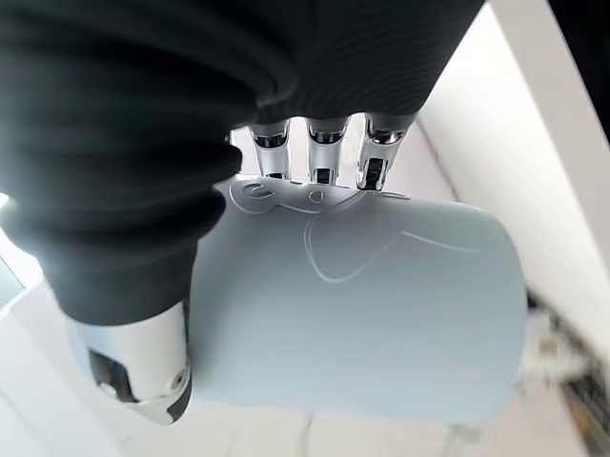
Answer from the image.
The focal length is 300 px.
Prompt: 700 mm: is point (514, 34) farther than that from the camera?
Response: No

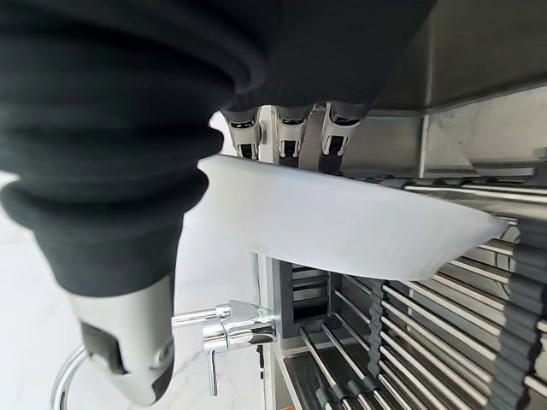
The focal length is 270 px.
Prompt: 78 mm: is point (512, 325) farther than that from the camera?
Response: Yes

